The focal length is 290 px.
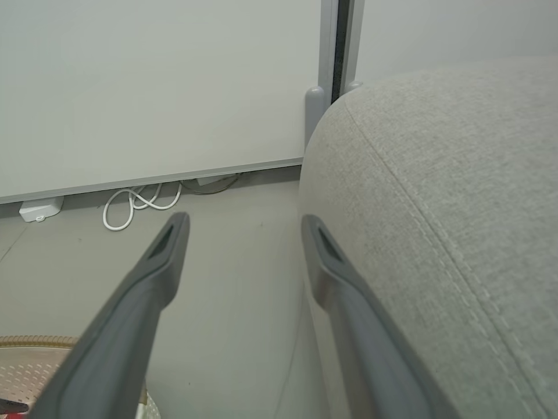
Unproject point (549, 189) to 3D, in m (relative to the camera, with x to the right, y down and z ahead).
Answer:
(0.127, -0.009, 0.142)

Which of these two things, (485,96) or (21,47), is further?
(21,47)

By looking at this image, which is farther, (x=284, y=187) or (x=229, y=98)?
(x=284, y=187)

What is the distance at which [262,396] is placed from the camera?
0.391 meters

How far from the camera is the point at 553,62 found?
26.4 cm

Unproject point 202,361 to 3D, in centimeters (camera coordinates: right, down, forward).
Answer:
(-11.7, 23.3, 42.4)

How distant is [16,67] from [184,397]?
0.637m

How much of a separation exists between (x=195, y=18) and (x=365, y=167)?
439mm

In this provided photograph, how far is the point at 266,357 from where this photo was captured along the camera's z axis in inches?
16.90

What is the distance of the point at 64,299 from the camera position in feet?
1.644

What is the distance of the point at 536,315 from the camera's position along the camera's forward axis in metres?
0.110

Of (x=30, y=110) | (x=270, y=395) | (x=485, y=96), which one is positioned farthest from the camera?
(x=30, y=110)

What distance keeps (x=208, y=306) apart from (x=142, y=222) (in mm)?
297

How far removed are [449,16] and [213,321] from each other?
686 mm

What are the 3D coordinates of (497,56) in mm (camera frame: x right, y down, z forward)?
(437, -306, 594)

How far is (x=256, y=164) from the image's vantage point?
67.7 cm

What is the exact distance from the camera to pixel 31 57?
0.453 metres

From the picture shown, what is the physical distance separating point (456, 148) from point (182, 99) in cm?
50.8

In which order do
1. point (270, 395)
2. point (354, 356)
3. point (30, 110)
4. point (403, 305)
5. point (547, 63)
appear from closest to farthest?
point (354, 356)
point (403, 305)
point (547, 63)
point (270, 395)
point (30, 110)

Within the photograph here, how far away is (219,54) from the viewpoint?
1.673ft

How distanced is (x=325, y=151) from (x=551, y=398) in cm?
22.3

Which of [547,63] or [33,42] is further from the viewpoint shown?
[33,42]

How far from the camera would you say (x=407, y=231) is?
16.4 cm
